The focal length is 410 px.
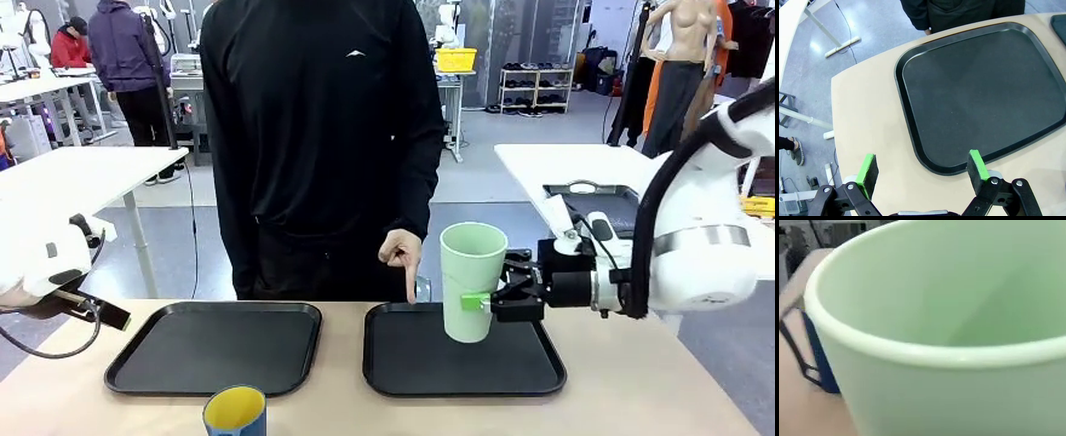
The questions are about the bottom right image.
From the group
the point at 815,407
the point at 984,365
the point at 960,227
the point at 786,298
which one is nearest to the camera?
the point at 984,365

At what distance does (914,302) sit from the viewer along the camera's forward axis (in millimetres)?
127

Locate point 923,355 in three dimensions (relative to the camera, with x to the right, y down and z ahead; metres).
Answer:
(0.000, 0.004, 0.061)

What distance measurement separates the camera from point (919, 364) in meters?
0.06

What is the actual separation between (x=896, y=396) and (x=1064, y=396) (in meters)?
0.03

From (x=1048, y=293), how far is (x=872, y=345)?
76 mm

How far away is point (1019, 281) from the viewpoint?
12.7 cm

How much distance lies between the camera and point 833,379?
0.48 meters

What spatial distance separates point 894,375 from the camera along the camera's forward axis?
0.215 ft

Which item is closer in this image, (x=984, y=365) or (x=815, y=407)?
(x=984, y=365)

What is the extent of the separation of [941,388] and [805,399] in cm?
45.7

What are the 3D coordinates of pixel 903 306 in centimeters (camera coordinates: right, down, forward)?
(-0.6, -0.7, 12.5)

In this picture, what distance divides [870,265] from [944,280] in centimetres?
2.7

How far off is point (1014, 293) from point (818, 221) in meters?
1.70

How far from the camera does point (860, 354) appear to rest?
0.219 feet

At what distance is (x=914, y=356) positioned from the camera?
2.44 inches

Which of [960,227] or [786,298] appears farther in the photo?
[786,298]

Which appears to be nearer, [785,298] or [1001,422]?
[1001,422]

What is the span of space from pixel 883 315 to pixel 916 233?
26mm

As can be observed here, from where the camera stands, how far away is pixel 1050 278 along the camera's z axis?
0.12m

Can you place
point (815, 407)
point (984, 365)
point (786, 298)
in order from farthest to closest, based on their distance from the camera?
1. point (786, 298)
2. point (815, 407)
3. point (984, 365)

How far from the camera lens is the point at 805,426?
44.9 cm

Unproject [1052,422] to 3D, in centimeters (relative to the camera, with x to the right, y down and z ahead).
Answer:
(2.2, 1.6, 6.6)
